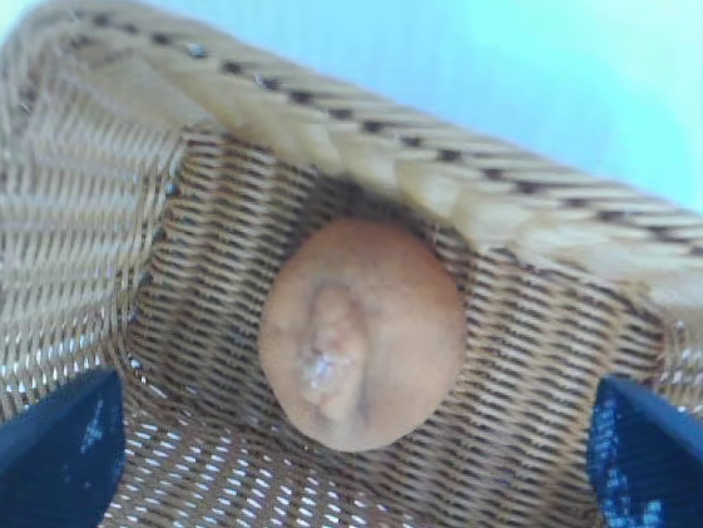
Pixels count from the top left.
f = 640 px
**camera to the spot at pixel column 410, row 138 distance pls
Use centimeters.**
Around 18.5 cm.

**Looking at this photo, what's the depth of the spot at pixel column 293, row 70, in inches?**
Around 7.7 in.

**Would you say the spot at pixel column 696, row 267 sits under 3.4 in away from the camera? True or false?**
False.

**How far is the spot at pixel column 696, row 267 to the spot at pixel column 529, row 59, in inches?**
Around 4.5 in.

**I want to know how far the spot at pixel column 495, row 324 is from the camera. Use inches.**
Around 10.8 in.

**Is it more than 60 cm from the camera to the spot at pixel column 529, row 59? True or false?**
False.

